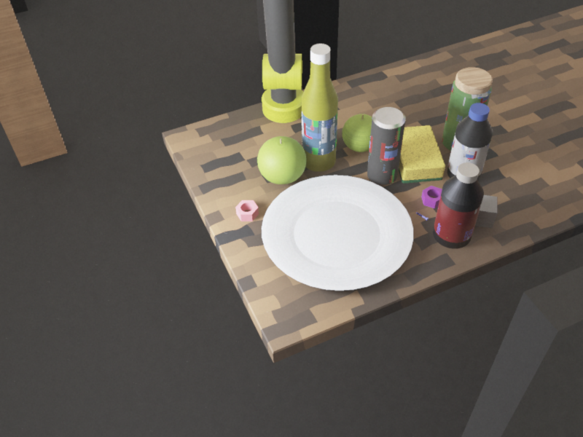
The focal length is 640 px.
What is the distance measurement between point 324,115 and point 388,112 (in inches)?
4.05

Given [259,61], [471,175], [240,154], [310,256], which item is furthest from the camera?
[259,61]

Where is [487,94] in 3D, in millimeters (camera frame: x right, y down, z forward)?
(324, -206, 1058)

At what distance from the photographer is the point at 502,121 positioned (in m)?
1.209

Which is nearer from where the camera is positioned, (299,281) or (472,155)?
(299,281)

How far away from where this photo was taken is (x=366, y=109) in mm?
1242

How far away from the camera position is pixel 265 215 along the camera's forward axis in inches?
41.03

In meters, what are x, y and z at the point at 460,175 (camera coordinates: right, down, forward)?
(0.243, -0.061, 0.917)

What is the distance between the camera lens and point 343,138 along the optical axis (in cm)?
114.2

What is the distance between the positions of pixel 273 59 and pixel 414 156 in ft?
0.980

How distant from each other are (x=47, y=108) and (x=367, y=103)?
1470 mm

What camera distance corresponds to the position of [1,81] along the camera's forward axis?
7.052ft

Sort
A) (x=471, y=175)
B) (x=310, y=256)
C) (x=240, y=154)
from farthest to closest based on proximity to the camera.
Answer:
(x=240, y=154)
(x=310, y=256)
(x=471, y=175)

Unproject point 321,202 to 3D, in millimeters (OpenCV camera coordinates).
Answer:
(50, -28, 1074)

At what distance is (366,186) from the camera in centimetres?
108.4

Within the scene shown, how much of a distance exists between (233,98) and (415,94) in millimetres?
1498

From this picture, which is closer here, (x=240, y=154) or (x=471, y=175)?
(x=471, y=175)

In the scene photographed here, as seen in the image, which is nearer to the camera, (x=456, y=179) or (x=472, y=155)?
(x=456, y=179)

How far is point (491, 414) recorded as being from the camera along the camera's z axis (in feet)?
1.027

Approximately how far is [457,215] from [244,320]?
1111 mm

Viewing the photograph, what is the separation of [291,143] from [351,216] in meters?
0.158

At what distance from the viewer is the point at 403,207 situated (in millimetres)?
1048

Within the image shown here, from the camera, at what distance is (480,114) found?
1.004m
